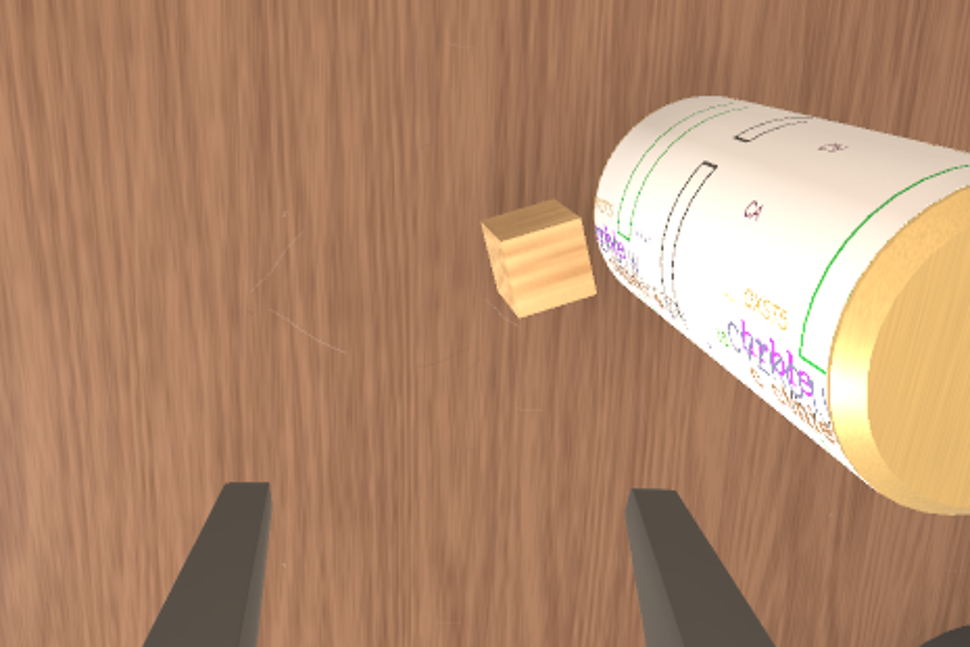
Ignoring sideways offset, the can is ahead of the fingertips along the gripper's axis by 3 centimetres.
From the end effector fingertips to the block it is 12 centimetres.
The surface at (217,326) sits 26 centimetres from the camera.
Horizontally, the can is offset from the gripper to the right.
